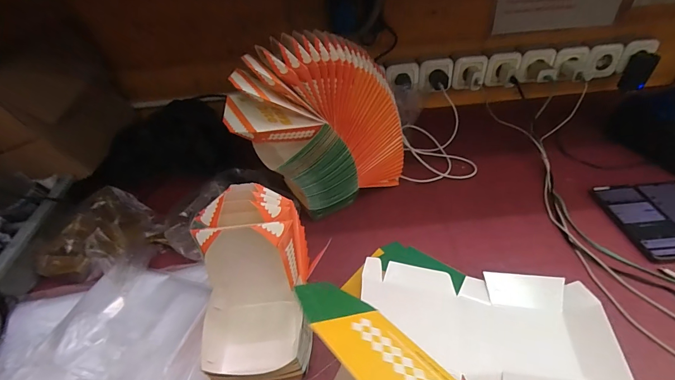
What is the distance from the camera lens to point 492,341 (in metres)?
0.446

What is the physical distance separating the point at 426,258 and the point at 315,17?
1.909ft

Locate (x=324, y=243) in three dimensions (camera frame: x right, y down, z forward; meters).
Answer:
(-0.022, 0.095, 0.609)

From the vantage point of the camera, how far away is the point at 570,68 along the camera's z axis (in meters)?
0.833

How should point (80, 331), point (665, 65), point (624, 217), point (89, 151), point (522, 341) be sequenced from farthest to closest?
point (665, 65) > point (89, 151) > point (624, 217) > point (80, 331) > point (522, 341)

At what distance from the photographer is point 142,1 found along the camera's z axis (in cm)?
78.5

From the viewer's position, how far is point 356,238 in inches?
24.53

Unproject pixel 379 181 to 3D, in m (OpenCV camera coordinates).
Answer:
(0.087, -0.018, 0.688)

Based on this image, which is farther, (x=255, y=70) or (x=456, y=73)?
(x=456, y=73)

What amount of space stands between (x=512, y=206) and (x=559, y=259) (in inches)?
5.28

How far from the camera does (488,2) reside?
80.2cm

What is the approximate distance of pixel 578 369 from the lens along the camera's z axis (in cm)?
39.8

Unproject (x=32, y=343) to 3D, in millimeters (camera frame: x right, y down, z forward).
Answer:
(-440, 222, 499)

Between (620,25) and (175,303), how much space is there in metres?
1.160

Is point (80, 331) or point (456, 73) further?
point (456, 73)

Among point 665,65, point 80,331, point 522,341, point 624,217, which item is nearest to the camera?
point 522,341

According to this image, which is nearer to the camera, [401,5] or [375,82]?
[375,82]

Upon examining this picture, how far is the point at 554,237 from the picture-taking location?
0.570m

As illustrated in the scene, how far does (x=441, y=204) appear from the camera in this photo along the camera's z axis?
66.6 cm

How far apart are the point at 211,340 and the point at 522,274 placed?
1.415ft

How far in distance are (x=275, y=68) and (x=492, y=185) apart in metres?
0.490

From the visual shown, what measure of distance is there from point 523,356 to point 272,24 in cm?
79.6

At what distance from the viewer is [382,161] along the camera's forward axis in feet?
2.139
